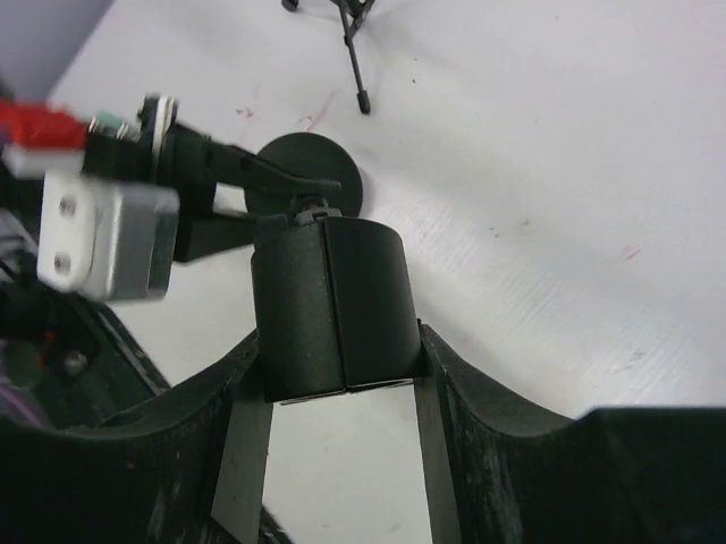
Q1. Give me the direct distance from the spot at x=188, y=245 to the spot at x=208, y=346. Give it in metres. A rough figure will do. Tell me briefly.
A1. Straight line: 0.28 m.

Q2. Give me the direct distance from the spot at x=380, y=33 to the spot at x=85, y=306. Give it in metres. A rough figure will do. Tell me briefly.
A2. Straight line: 0.47 m.

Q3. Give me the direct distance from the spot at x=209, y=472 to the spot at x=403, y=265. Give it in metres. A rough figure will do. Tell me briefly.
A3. Straight line: 0.07 m.

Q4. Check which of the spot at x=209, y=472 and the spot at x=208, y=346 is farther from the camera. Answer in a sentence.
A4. The spot at x=208, y=346 is farther.

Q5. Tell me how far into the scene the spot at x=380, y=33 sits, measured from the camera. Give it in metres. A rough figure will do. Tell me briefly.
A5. Estimated at 0.46 m.

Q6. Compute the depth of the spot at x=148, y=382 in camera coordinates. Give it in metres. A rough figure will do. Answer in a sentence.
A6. The spot at x=148, y=382 sits about 0.50 m away.

